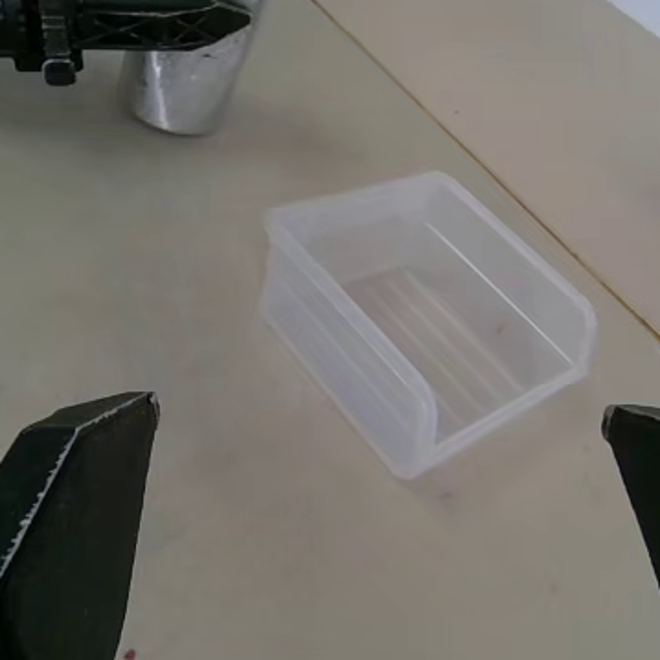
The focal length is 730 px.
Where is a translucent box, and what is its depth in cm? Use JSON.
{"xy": [421, 313], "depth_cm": 32.3}
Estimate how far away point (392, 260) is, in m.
0.332
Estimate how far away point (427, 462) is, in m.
0.257
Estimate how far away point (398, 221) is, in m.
0.315
